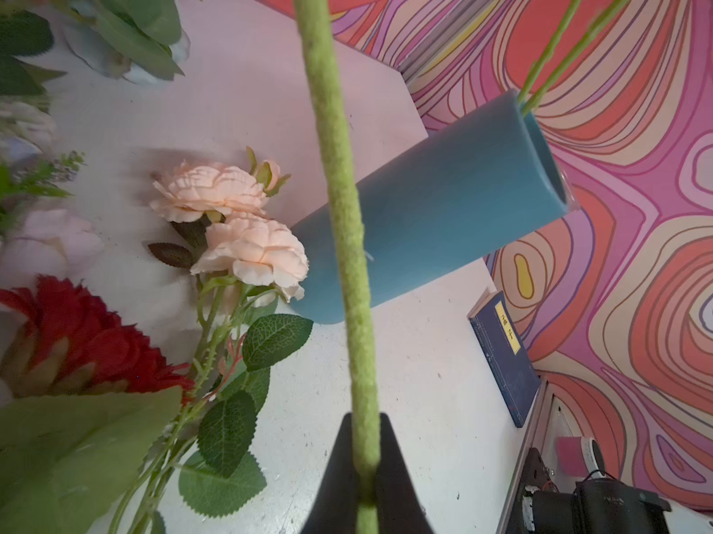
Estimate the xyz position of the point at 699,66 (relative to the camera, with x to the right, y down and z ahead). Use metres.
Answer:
(0.517, -0.282, 0.429)

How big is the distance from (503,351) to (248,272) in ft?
1.598

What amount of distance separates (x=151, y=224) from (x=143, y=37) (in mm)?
109

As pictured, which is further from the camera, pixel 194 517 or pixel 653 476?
pixel 653 476

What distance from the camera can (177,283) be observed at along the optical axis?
21.8cm

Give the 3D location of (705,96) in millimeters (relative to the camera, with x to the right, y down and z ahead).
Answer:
(528, -241, 432)

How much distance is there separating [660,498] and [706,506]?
1.301 ft

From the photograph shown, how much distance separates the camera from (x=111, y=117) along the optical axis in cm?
22.4

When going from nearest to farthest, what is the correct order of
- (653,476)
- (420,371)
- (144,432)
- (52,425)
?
1. (52,425)
2. (144,432)
3. (420,371)
4. (653,476)

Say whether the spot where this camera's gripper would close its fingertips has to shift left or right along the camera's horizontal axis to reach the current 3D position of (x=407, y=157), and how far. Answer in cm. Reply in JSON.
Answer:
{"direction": "right", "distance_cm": 3.0}

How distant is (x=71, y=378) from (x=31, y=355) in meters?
0.018

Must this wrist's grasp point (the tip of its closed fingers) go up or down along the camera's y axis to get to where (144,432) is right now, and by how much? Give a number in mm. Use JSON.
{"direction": "down", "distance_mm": 23}

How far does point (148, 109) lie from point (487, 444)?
0.526 m

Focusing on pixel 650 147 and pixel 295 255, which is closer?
pixel 295 255

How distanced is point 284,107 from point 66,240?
27.2 cm

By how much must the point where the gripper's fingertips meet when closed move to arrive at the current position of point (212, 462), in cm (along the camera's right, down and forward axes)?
(-6.9, 3.6, 4.8)

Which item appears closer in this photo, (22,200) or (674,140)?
(22,200)

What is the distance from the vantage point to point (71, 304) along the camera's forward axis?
126 mm

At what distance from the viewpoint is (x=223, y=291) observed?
0.699 feet

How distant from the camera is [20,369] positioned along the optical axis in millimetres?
122

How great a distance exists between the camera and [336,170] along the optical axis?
6.1 centimetres

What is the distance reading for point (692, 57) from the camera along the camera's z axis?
43.2 cm

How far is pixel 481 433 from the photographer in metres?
0.414

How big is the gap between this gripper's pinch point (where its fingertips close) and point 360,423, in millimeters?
29

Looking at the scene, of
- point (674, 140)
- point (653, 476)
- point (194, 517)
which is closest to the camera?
point (194, 517)

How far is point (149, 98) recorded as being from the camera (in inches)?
9.79

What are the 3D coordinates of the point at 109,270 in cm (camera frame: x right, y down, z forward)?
(-15.5, 0.2, 19.3)
